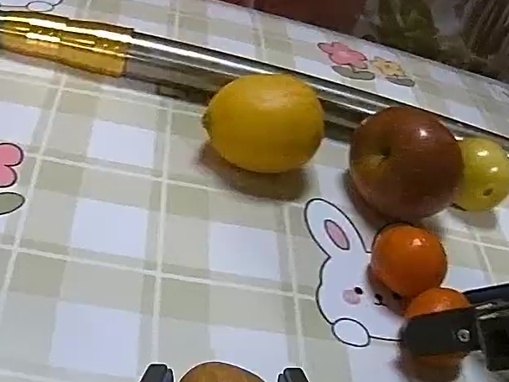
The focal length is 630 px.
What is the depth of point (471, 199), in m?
0.366
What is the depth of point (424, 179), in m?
0.321
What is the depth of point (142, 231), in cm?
29.5
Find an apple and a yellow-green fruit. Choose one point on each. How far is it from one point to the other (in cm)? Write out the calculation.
Apple: pixel (402, 151), depth ≈ 31.9 cm
Yellow-green fruit: pixel (267, 124), depth ≈ 31.2 cm
Difference across the image ≈ 7.3 cm
Depth difference = 31.9 - 31.2 = 0.7 cm
Total distance = √(difference across the image² + depth difference²) = √(7.3² + 0.7²) = 7.3 cm
